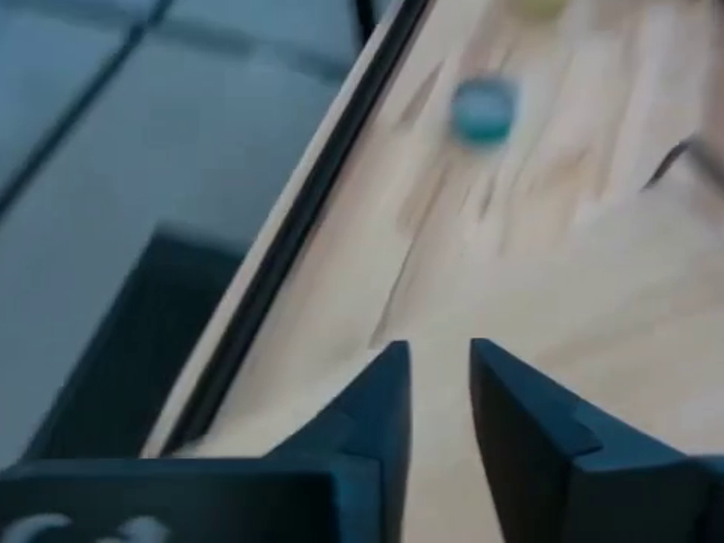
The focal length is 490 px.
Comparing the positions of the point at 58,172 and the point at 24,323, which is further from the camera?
the point at 58,172

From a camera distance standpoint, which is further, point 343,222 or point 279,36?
point 279,36

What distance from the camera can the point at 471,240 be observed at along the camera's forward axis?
1.464 ft

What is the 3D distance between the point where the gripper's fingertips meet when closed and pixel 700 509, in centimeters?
7.4

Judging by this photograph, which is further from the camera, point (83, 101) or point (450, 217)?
point (83, 101)

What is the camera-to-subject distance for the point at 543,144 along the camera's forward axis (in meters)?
0.480

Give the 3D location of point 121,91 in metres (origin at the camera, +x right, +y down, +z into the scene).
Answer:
(-0.925, -0.697, 1.946)

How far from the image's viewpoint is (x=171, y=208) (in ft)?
5.468

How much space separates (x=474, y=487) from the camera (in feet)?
0.749

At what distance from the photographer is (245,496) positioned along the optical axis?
36 millimetres

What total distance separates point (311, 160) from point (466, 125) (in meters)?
0.158

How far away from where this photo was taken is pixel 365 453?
0.060m

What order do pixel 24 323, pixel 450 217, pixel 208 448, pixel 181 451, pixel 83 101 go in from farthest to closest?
1. pixel 83 101
2. pixel 24 323
3. pixel 450 217
4. pixel 181 451
5. pixel 208 448

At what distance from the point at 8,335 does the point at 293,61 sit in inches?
52.73

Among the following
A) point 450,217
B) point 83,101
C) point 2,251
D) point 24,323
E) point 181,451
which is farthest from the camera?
point 83,101

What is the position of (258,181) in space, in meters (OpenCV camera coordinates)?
(-0.342, -0.301, 1.665)

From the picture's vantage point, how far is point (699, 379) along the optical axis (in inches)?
9.16

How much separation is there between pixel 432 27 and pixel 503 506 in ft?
1.940

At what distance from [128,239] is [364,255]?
4.624ft

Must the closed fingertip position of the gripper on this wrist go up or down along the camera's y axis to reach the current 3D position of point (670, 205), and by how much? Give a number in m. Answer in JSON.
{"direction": "up", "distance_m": 0.059}

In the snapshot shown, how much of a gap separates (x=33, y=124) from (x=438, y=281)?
206.7cm

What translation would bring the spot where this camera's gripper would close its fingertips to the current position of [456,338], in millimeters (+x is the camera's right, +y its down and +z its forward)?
(34, 16, 152)

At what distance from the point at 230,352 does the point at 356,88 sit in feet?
1.012

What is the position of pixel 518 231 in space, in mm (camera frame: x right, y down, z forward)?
(145, -37, 443)

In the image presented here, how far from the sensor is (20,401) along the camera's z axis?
1436 millimetres

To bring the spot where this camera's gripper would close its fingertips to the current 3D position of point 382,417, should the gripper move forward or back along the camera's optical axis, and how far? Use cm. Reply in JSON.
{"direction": "back", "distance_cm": 3.9}

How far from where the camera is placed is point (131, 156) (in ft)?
5.897
